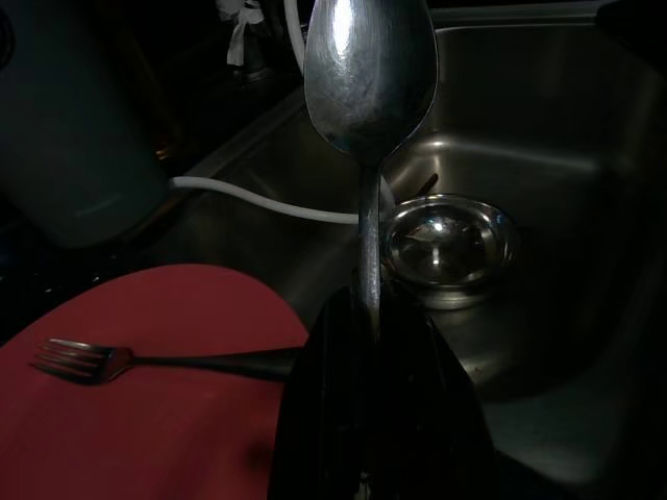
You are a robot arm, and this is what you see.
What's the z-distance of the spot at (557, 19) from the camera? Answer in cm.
Close to 51.1 cm.

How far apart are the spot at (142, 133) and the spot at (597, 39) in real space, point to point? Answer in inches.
The distance is about 19.9 in.

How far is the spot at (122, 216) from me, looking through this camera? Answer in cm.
Depth: 33.1 cm.

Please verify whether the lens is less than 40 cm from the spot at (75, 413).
yes

